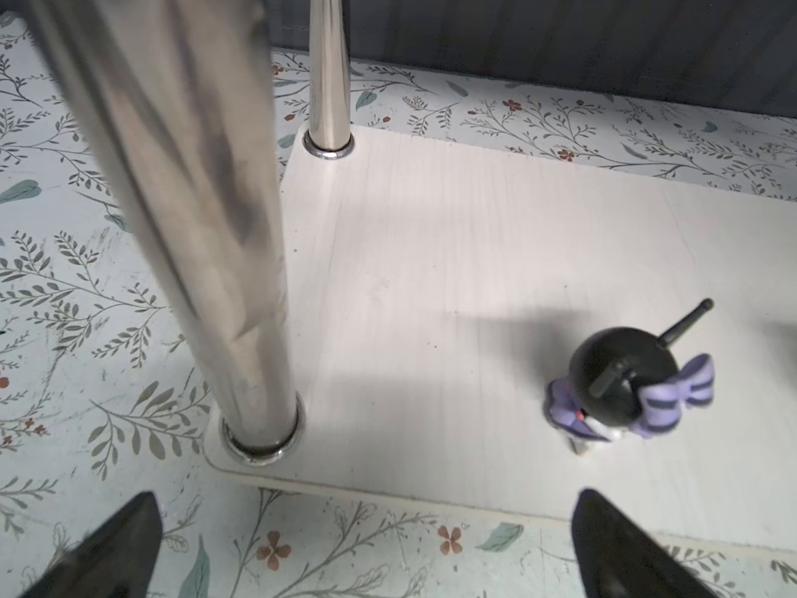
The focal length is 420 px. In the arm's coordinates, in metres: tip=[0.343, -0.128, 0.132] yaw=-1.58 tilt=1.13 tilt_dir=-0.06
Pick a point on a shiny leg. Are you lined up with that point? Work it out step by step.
Shiny leg: pixel (190, 195)
Where the gripper would land if it went straight down: (333, 571)
Offset right in the image ≈ -0.031 m
Offset up in the image ≈ 0.026 m
Image right, in the arm's axes = (cos(yaw), sin(yaw)) = (cos(-1.58), sin(-1.58)) = (-0.009, -1.000)
Image up, in the arm's axes = (-sin(yaw), cos(yaw)) = (1.000, -0.009)
Move = offset right × image right + offset up × image up = -0.031 × (-0.009, -1.000) + 0.026 × (1.000, -0.009) = (0.026, 0.031) m
Goal = tip + move = (0.343, -0.128) + (0.026, 0.031) = (0.369, -0.097) m
Distance to move = √(0.026² + 0.031²) = 0.040 m
Lined up (within 0.02 m)? 0.040 ≥ 0.02, so no
